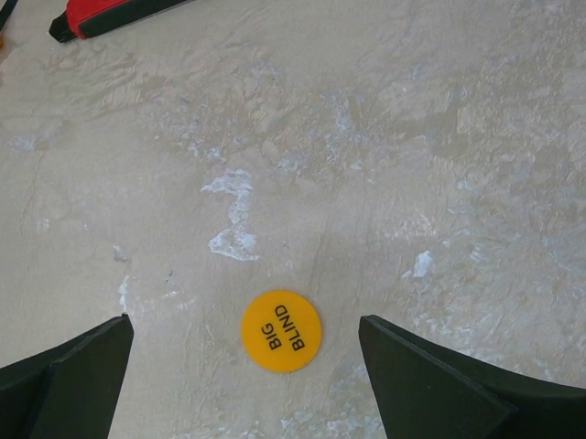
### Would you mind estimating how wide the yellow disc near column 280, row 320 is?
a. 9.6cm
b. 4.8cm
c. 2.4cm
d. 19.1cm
b

